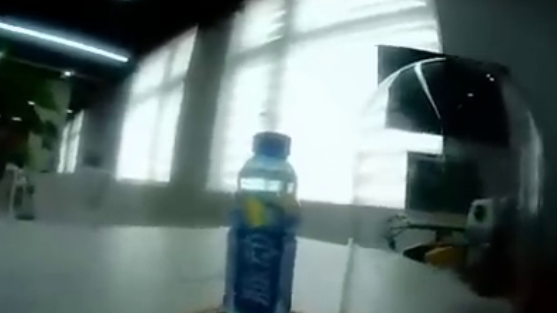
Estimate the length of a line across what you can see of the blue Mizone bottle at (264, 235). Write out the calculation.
Actual size ≈ 6.5 cm
Edge pixels: (229, 233), (295, 238)
Apparent size = √((295 − 229)² + (238 − 233)²) = 66 px
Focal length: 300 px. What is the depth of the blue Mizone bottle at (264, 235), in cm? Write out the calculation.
Distance = focal length × actual size ÷ apparent size = 300 × 6.5 ÷ 66 = 29.5 cm
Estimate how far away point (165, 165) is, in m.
2.88
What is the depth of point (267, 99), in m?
2.10
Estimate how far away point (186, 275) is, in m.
0.54
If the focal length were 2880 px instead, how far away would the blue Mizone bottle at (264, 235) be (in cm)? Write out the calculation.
Distance = focal length × actual size ÷ apparent size = 2880 × 6.5 ÷ 66 = 283.6 cm
